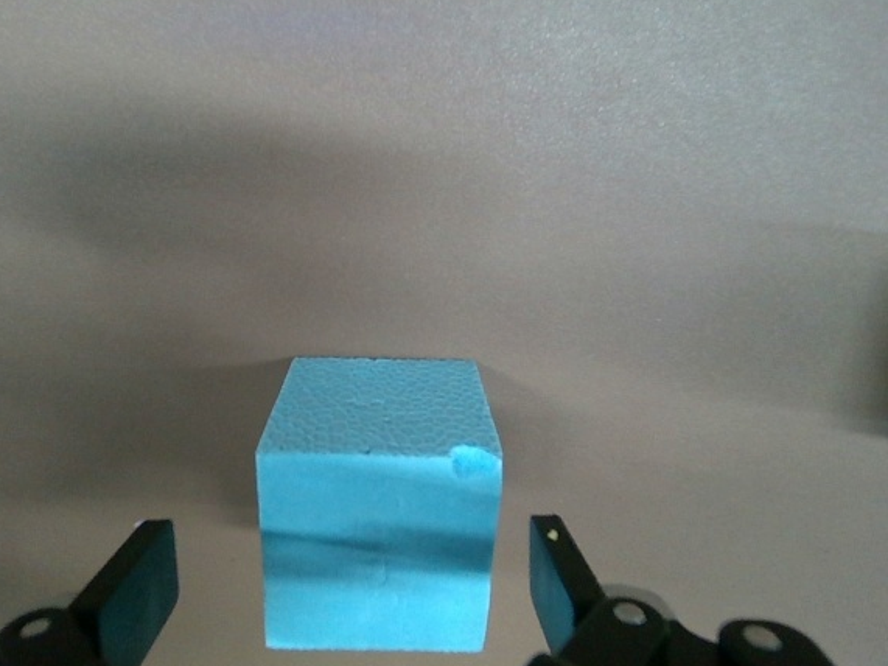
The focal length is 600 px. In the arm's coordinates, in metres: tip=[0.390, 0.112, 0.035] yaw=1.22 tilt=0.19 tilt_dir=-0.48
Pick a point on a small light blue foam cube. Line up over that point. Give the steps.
Small light blue foam cube: pixel (378, 504)
Where the gripper would land: (354, 525)
Offset right in the picture ≈ 0.007 m
Offset up in the picture ≈ 0.019 m
Picture right, in the arm's axes = (cos(yaw), sin(yaw)) = (cos(1.22), sin(1.22)) = (0.344, 0.939)
Picture up, in the arm's axes = (-sin(yaw), cos(yaw)) = (-0.939, 0.344)
Move = offset right × picture right + offset up × picture up = 0.007 × (0.344, 0.939) + 0.019 × (-0.939, 0.344) = (-0.015, 0.013) m
New position = tip + move = (0.390, 0.112) + (-0.015, 0.013) = (0.375, 0.125) m
Length of the move = √((-0.015)² + 0.013²) = 0.01985 m
Lined up before the move (within 0.02 m)? 0.01985 < 0.02, so yes
